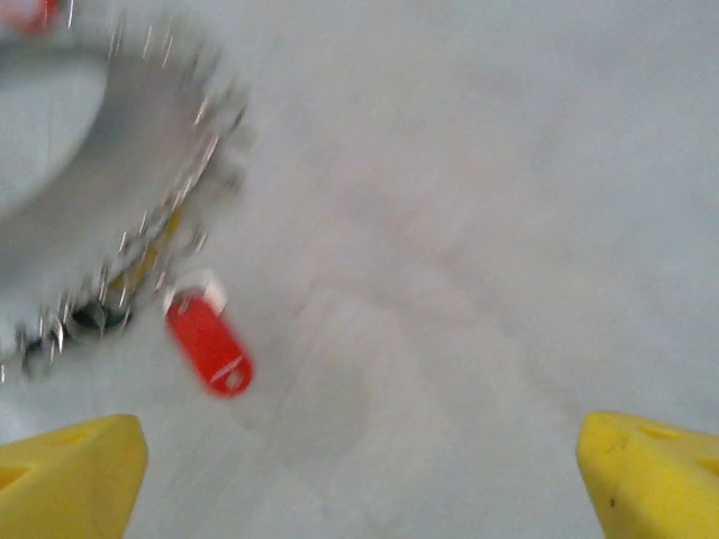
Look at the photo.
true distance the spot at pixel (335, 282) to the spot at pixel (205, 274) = 6.0cm
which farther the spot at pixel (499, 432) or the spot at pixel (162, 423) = The spot at pixel (499, 432)
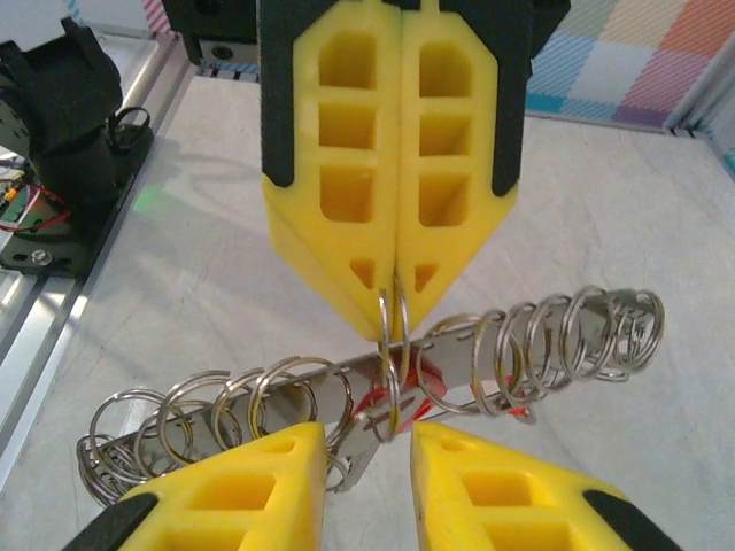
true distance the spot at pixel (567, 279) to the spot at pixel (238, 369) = 31.9cm
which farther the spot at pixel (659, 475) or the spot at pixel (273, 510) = The spot at pixel (659, 475)
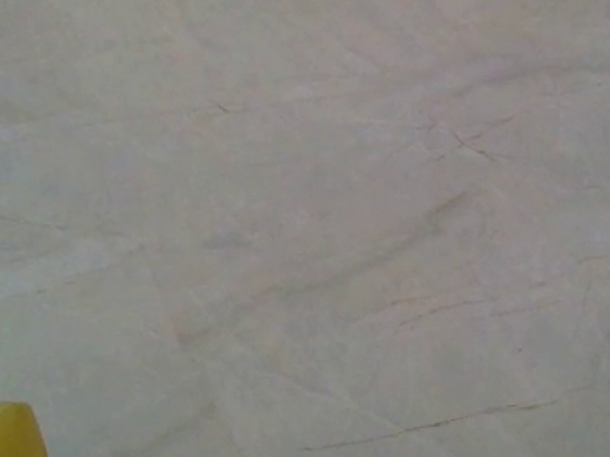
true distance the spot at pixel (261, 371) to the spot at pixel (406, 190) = 7.3cm
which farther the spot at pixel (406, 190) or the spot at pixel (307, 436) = The spot at pixel (406, 190)
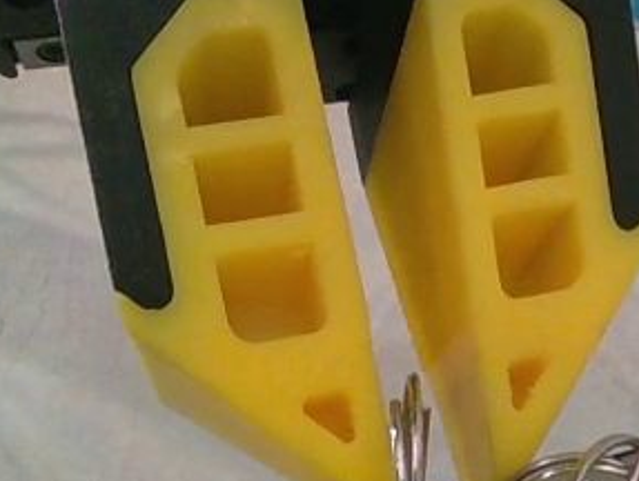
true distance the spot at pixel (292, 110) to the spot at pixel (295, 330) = 2.6cm
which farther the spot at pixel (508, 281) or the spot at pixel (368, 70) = The spot at pixel (368, 70)
